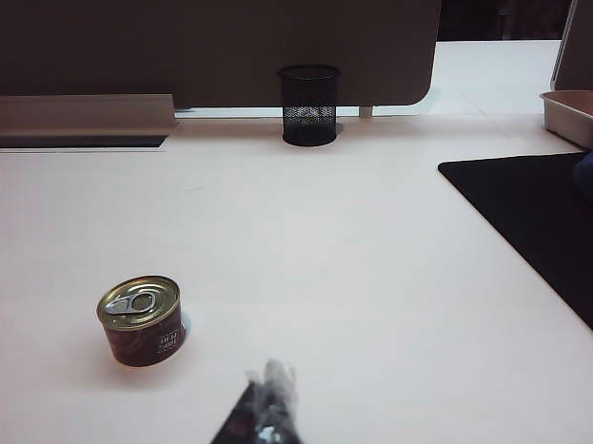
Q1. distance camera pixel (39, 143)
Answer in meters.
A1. 0.68 m

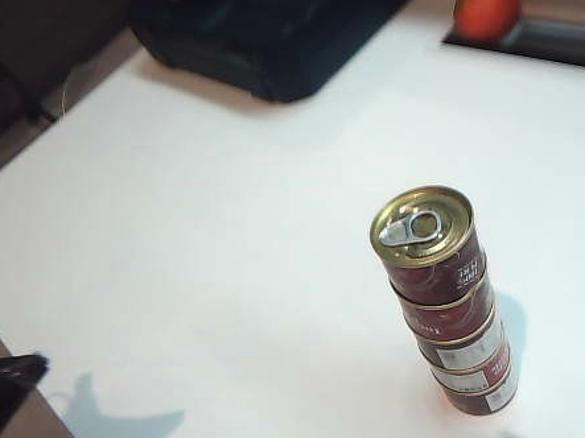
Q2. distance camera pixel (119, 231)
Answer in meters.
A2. 0.73 m

